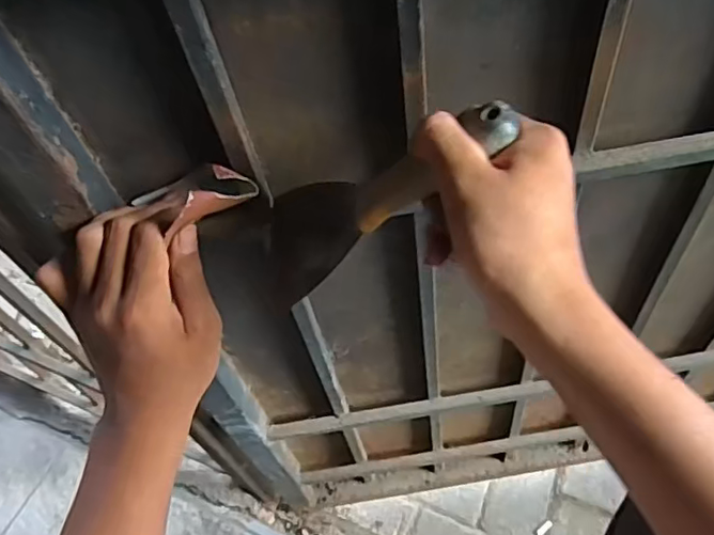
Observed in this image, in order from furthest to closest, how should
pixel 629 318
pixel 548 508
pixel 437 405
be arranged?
1. pixel 548 508
2. pixel 437 405
3. pixel 629 318

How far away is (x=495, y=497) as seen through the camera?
1.061m

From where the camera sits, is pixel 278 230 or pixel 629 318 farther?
pixel 629 318

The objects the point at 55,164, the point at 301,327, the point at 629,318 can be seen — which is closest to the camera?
the point at 55,164

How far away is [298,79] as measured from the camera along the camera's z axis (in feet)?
1.199

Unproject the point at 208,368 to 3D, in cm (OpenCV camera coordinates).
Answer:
(-9.7, 6.7, 41.3)

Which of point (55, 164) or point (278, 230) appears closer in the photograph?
point (55, 164)

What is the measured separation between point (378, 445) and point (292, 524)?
23.5cm

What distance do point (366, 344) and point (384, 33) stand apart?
14.80 inches

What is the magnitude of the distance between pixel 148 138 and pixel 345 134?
0.125 metres

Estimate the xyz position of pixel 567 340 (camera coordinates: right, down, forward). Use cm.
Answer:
(9.6, 3.3, 27.9)

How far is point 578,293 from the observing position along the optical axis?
11.26 inches

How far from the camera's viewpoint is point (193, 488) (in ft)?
3.148

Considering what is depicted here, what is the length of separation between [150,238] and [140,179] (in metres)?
0.068

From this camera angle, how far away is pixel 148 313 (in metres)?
0.371

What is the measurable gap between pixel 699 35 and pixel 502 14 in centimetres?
13.1

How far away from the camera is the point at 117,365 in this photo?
1.254ft

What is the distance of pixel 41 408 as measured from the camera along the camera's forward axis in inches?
41.08

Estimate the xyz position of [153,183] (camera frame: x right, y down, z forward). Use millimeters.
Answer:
(-138, -57, 420)

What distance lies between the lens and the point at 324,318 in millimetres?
595

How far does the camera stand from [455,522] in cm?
103.5

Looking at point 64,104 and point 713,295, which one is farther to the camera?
point 713,295
